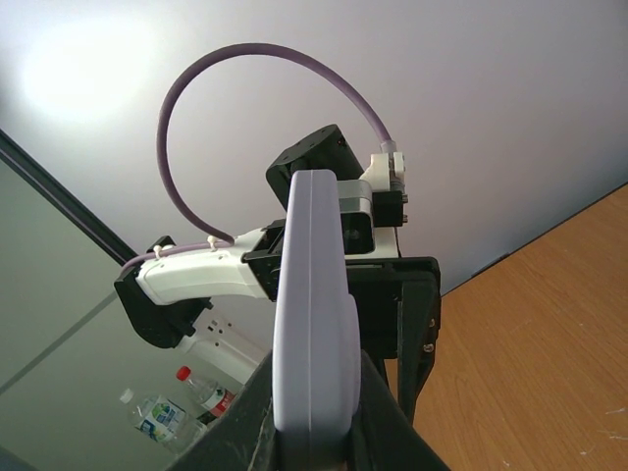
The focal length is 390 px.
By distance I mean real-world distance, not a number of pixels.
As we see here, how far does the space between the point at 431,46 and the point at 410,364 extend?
0.613m

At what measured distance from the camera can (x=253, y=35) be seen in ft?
2.112

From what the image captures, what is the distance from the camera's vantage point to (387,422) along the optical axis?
0.064m

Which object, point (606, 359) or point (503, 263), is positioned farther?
point (503, 263)

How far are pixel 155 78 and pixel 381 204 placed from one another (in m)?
0.619

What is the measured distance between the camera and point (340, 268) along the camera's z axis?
2.90 inches

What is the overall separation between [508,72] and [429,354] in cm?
62.2

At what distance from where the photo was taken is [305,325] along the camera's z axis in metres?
0.062

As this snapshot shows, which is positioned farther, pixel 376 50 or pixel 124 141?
pixel 124 141

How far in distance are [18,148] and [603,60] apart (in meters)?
1.074

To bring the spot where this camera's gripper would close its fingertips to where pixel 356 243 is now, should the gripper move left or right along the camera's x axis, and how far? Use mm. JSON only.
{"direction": "right", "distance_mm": 23}

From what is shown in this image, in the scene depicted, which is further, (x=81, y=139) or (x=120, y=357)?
(x=120, y=357)

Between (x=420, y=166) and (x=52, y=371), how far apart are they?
114.1 centimetres

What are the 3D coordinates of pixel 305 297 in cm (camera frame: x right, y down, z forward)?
(-0.1, 1.1, 6.6)

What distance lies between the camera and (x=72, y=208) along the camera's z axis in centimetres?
75.2

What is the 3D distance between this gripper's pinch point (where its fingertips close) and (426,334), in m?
0.132

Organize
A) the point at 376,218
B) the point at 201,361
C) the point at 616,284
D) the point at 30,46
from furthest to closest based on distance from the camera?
the point at 201,361 → the point at 30,46 → the point at 616,284 → the point at 376,218

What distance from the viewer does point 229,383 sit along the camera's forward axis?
3.334 feet

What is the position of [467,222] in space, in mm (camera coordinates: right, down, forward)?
(314, -23, 783)

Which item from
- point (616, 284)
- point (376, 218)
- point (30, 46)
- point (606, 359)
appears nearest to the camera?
point (376, 218)

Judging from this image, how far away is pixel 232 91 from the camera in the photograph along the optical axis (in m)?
0.681

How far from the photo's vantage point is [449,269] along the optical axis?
82.9 cm

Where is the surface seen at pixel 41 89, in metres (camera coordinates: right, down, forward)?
(-0.488, -0.258, 0.681)

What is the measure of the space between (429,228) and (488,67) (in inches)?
12.33

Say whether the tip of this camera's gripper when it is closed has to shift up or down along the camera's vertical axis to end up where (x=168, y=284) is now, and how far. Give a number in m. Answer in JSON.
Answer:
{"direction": "down", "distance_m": 0.026}

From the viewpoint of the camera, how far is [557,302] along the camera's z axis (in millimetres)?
575

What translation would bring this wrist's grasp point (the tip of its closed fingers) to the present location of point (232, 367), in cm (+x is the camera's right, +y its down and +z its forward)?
(-11.3, 15.0, 42.8)
